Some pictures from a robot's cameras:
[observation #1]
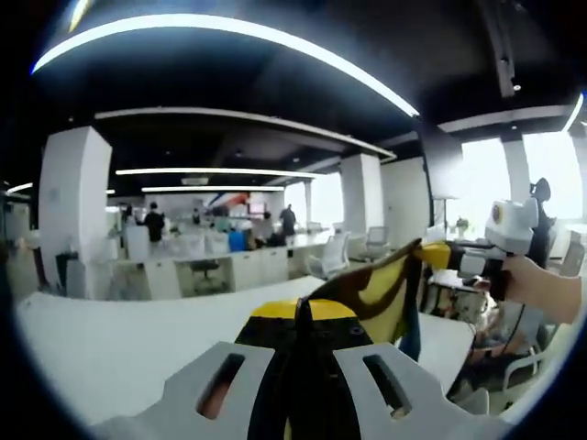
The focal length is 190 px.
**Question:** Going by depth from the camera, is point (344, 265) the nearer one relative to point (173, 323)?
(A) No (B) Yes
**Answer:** A

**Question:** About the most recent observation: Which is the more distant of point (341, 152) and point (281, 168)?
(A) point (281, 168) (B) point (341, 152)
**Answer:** A

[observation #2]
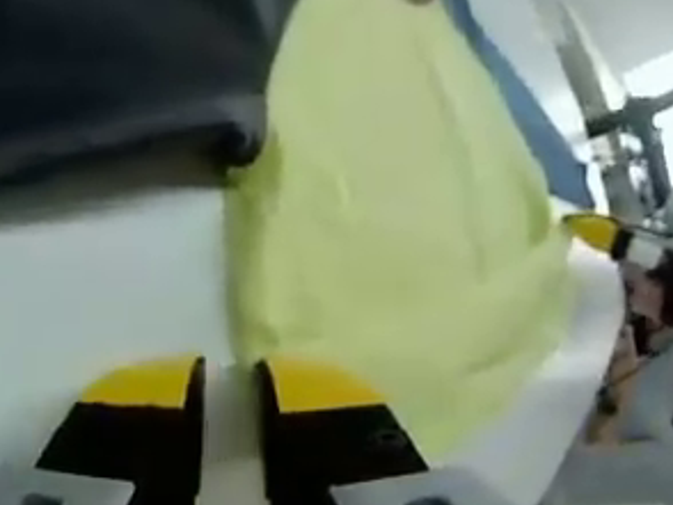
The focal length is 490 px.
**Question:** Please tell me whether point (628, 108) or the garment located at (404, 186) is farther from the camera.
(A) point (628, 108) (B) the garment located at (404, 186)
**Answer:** A

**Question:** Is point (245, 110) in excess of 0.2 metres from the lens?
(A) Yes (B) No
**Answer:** B

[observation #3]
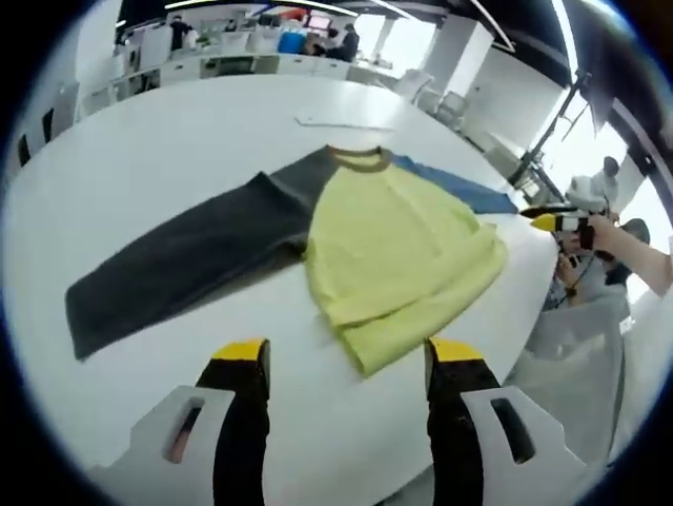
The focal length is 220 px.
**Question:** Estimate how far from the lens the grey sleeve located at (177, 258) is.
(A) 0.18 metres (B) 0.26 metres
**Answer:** A

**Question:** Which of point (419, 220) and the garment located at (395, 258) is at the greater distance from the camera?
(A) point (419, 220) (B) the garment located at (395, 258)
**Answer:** A

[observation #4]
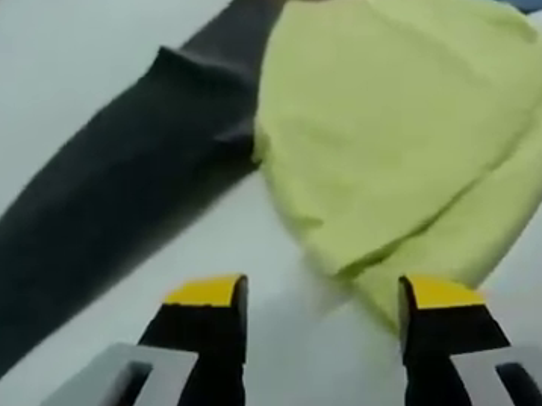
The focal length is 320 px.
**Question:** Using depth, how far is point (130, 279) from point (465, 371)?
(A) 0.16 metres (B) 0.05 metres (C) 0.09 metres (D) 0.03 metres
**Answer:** A

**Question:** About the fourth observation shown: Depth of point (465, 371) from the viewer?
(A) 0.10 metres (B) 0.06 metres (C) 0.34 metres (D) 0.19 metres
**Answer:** B

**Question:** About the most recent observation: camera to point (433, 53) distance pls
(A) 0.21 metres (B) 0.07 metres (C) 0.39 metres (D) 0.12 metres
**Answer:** A

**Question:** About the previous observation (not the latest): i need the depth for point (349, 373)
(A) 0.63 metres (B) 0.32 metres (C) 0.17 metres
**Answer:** C

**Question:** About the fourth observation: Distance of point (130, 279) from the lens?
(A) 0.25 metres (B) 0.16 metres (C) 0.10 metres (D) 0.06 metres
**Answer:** B

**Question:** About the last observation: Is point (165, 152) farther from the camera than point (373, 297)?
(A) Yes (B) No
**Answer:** A

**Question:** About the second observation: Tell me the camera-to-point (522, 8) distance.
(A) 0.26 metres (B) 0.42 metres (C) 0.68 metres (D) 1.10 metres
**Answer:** C

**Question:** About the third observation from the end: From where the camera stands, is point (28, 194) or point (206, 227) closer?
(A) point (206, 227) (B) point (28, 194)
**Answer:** B

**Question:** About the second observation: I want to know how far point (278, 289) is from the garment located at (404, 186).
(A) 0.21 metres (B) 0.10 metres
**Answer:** B

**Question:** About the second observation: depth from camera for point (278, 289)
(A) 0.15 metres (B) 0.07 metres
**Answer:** A

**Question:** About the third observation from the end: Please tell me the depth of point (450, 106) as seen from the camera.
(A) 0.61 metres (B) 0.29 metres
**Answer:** B

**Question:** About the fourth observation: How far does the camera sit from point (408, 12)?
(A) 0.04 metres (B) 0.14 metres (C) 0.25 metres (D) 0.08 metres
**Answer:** C

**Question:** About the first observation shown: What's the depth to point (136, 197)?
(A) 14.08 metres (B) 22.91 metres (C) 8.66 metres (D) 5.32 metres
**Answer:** D

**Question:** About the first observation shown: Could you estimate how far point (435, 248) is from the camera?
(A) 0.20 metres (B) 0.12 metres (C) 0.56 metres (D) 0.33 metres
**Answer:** A

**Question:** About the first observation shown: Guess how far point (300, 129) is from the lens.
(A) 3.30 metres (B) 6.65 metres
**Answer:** A

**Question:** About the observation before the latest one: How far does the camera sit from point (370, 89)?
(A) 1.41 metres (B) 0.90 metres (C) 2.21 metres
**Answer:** B

